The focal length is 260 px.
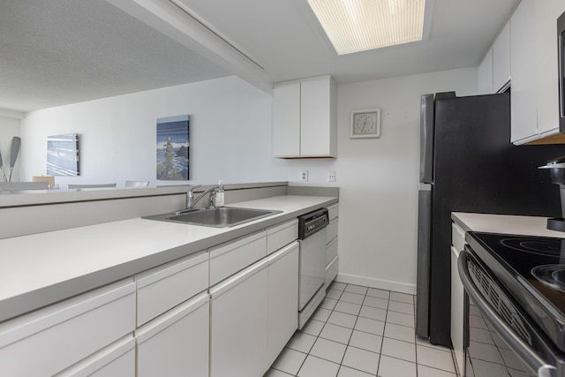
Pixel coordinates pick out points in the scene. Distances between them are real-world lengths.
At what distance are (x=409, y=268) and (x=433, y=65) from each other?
1828 mm

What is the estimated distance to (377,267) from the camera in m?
2.58

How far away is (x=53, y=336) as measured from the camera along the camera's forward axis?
20.8 inches

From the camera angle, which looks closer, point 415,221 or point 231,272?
point 231,272

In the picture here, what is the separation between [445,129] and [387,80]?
112 centimetres

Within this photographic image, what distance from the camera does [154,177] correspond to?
3529 millimetres

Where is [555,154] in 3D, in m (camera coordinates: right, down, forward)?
(1.51, -0.19, 1.43)

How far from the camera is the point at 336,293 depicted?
2.45 metres

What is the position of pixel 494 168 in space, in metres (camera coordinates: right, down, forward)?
(1.24, -0.12, 1.52)

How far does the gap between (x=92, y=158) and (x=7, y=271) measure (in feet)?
14.4

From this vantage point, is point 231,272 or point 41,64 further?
point 41,64

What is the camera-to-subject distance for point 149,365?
0.73 meters

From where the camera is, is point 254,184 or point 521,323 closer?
point 521,323

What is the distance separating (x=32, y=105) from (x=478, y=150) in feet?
21.5

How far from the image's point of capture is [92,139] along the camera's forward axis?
419cm

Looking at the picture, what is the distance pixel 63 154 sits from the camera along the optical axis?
179 inches

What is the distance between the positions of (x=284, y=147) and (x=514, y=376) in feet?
7.42

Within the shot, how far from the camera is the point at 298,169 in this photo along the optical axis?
2.84 metres

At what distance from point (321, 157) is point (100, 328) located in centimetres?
228

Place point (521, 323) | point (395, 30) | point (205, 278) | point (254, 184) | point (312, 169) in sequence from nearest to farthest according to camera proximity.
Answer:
point (521, 323) → point (205, 278) → point (395, 30) → point (254, 184) → point (312, 169)

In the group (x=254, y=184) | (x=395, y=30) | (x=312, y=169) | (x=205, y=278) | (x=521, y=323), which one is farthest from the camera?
(x=312, y=169)

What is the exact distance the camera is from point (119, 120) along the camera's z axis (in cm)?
388

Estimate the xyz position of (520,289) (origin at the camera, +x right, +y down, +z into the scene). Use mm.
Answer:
(534, 226, 582)
